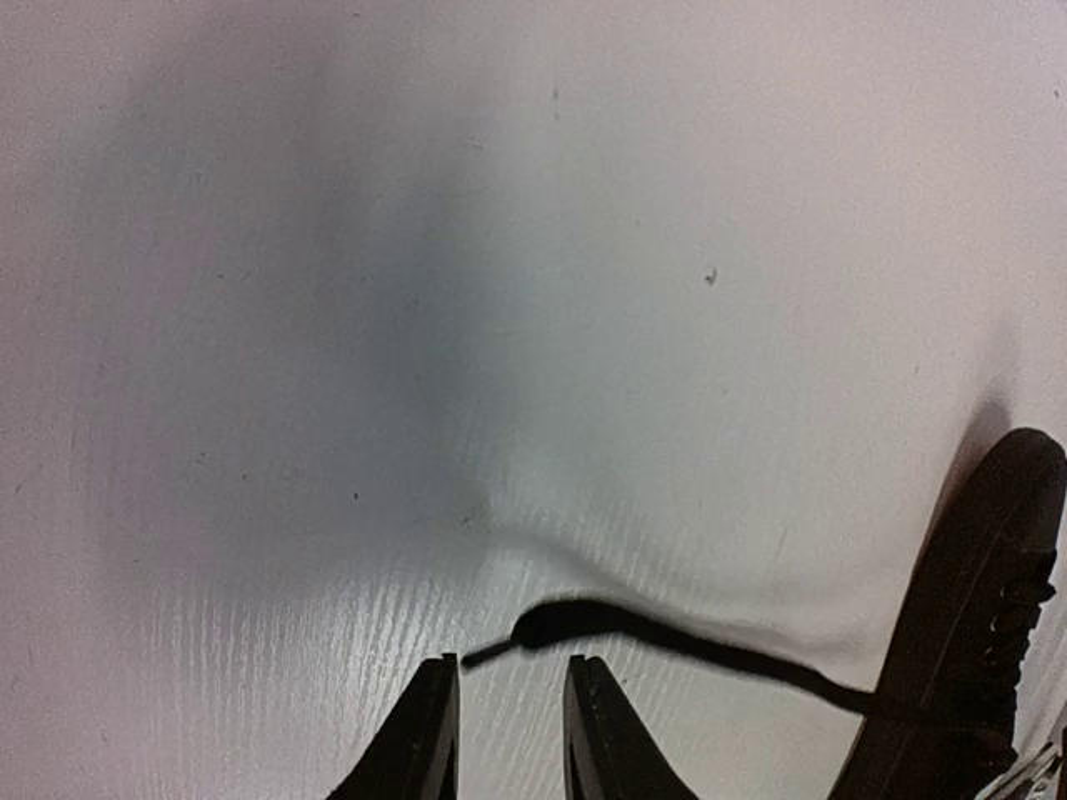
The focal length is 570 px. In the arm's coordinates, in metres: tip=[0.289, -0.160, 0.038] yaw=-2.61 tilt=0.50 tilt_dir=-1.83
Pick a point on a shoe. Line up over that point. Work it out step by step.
Shoe: pixel (979, 587)
Spot straight below the gripper: (459, 586)
Offset right in the image ≈ 0.204 m
Offset up in the image ≈ -0.039 m
Image right, in the arm's axes = (cos(yaw), sin(yaw)) = (cos(-2.61), sin(-2.61)) = (-0.862, -0.507)
Image up, in the arm's axes = (-sin(yaw), cos(yaw)) = (0.507, -0.862)
Move = offset right × image right + offset up × image up = 0.204 × (-0.862, -0.507) + (-0.039) × (0.507, -0.862) = (-0.196, -0.070) m
Target = tip + move = (0.289, -0.160) + (-0.196, -0.070) = (0.093, -0.230) m
Length of the move = √((-0.196)² + (-0.070)²) = 0.208 m
Lined up already (within 0.02 m)? 0.208 ≥ 0.02, so no
